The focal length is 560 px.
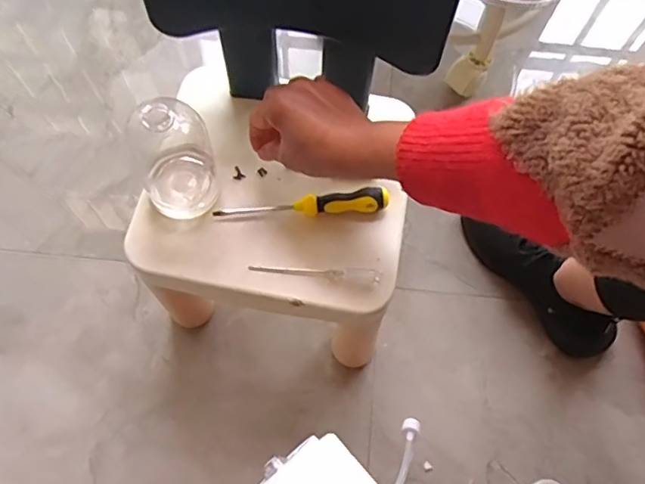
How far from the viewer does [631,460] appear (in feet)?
2.215

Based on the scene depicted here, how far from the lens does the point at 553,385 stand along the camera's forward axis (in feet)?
2.300

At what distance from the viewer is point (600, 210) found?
10.95 inches

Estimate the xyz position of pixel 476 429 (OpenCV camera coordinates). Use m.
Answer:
(0.187, 0.228, 0.680)

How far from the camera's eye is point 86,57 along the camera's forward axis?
0.841m

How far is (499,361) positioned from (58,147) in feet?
2.221

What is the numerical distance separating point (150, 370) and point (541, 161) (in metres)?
0.549

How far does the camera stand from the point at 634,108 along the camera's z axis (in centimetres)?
27.2

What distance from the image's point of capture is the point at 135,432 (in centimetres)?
67.2

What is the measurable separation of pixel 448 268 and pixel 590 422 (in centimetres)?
25.3

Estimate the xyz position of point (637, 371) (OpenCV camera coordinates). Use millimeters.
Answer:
(396, 163, 705)

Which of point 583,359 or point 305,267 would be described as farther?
point 583,359

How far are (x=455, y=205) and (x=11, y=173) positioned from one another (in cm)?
66.5

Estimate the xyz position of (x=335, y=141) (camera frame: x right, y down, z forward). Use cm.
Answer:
(0.9, -7.4, 41.0)

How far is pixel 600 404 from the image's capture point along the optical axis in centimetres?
69.3

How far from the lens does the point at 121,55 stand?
34.76 inches

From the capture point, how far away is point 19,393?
0.685 m

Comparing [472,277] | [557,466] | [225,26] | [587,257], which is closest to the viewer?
[587,257]

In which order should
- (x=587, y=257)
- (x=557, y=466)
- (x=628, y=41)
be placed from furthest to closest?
1. (x=628, y=41)
2. (x=557, y=466)
3. (x=587, y=257)

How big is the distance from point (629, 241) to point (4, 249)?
0.744 m

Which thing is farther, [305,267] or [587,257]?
[305,267]

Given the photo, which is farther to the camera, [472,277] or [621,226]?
[472,277]

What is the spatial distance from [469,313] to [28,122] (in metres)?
0.681
